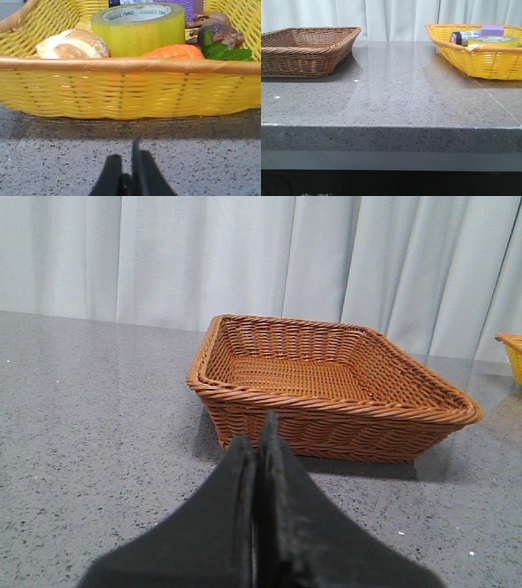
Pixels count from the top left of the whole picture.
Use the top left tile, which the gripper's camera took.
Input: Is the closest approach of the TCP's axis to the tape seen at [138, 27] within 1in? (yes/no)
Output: Yes
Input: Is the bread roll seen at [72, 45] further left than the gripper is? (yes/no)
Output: Yes
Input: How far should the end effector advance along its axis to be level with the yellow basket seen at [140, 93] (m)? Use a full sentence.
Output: Along where the gripper points, the separation between its tips and the yellow basket seen at [140, 93] is 0.158m.
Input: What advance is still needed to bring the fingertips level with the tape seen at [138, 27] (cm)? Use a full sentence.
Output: Along the tool axis, the tape seen at [138, 27] sits beyond the tool tip by 27.7cm.
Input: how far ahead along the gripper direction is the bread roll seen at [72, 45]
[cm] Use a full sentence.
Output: Projected onto the approach axis, the distance from the fingertips to the bread roll seen at [72, 45] comes to 23.0cm.
